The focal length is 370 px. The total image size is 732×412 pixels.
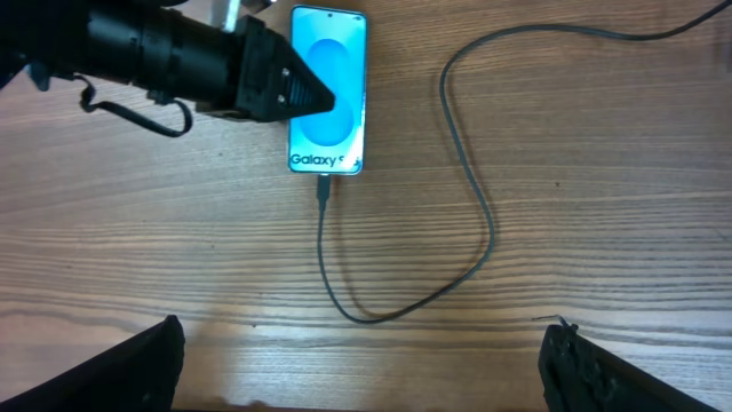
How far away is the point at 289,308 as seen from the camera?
40.2 centimetres

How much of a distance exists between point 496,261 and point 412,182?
11.0cm

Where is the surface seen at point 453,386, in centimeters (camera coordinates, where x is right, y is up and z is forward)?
(9.4, -18.6, 38.0)

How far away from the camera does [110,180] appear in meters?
0.422

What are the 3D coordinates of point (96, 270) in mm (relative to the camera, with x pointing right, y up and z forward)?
(-321, -79, 444)

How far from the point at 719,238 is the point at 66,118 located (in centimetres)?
66.7

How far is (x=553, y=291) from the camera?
0.347m

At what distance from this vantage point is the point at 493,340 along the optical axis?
0.365m

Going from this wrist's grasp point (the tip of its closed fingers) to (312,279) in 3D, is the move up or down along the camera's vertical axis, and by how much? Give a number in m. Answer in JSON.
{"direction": "down", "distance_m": 0.044}

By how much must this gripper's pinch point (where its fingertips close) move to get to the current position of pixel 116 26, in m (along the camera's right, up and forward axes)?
(-0.144, 0.139, 0.120)

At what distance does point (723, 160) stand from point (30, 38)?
18.96 inches

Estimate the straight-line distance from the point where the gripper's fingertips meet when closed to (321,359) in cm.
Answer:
34.0

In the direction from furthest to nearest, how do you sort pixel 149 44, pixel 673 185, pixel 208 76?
1. pixel 673 185
2. pixel 208 76
3. pixel 149 44

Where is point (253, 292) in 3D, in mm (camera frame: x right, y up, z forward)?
(-120, -96, 408)

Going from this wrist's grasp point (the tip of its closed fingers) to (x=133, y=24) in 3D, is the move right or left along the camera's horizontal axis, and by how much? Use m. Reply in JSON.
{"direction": "left", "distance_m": 0.137}

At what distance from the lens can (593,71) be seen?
31.6cm

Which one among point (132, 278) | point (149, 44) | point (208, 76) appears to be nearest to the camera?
point (149, 44)

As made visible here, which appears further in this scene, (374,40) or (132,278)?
(132,278)

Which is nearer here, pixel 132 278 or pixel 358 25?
pixel 358 25

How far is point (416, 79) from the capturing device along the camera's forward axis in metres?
0.344

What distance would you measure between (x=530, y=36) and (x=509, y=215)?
0.523 ft

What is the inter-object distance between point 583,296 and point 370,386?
0.763 feet

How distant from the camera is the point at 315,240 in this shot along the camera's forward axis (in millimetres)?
385

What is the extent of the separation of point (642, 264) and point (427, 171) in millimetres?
209

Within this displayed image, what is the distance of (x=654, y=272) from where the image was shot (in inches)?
12.92

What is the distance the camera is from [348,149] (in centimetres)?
35.5
